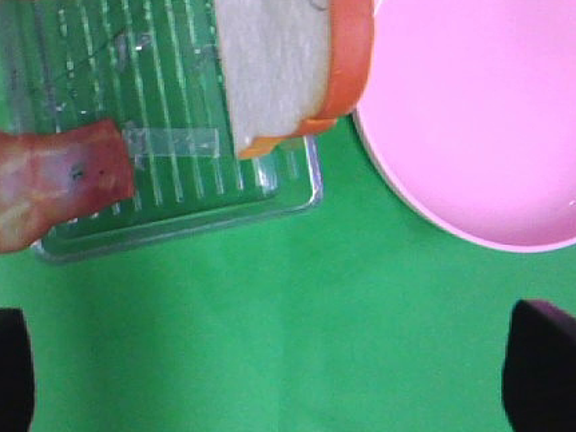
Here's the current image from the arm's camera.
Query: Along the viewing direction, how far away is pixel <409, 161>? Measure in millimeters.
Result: Estimated at 376 millimeters.
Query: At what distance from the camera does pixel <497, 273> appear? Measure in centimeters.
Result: Roughly 40.3 centimeters from the viewpoint.
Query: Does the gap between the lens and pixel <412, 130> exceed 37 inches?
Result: no
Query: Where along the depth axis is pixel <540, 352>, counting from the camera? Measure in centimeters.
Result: It's roughly 11.1 centimeters from the lens.
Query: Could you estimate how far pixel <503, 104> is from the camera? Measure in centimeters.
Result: Close to 40.1 centimeters.
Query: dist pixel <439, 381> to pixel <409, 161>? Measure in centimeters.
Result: Roughly 12.8 centimeters.
